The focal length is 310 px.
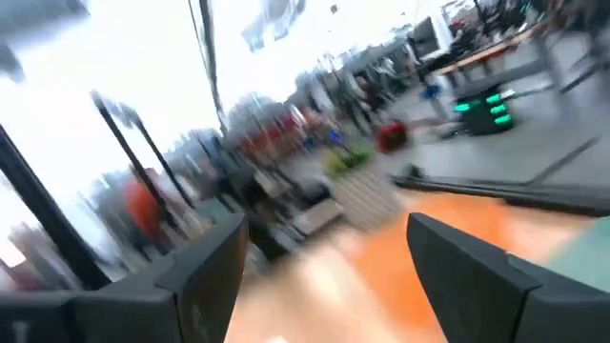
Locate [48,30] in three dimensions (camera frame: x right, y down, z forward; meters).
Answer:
(-2.293, -1.250, 2.747)

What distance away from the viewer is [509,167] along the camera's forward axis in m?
2.568

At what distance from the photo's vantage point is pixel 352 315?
0.459 meters

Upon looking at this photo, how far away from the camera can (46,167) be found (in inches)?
110.79

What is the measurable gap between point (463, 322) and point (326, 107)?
4.282 meters

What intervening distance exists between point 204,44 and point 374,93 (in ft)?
7.682

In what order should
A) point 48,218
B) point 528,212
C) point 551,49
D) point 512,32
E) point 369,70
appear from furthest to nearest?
point 369,70 > point 512,32 > point 551,49 > point 48,218 > point 528,212

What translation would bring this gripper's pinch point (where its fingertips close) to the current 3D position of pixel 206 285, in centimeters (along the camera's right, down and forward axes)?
(-3.1, 0.6, -4.3)

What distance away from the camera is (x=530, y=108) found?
3.355 m

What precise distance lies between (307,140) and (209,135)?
1.272 metres

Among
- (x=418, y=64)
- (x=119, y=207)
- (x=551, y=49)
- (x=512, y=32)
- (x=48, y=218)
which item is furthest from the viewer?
(x=418, y=64)

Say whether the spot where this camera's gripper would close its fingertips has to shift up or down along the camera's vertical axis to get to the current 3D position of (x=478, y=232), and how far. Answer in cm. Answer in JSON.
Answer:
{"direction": "down", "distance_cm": 6.2}

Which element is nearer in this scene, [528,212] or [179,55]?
[528,212]

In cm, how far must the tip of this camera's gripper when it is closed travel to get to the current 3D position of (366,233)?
61.7

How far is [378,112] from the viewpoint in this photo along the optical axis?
14.565 ft

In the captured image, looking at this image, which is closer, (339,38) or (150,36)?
(150,36)

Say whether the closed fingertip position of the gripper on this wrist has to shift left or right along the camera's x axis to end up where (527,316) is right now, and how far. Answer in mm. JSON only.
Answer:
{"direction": "right", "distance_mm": 31}

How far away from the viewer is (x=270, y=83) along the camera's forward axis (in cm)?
398.7

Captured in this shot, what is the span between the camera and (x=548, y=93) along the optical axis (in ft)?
10.967

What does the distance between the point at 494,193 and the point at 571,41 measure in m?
3.847

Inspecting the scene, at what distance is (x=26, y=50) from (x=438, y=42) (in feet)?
14.099

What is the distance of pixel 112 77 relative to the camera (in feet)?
10.073

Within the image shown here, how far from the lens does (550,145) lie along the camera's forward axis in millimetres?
2523

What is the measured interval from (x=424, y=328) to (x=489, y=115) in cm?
349.2

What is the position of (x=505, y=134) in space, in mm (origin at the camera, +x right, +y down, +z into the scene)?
(2106, -374, 3212)

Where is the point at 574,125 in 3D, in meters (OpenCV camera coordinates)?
(2.295, -0.385, 2.603)

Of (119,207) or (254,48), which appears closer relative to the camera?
(119,207)
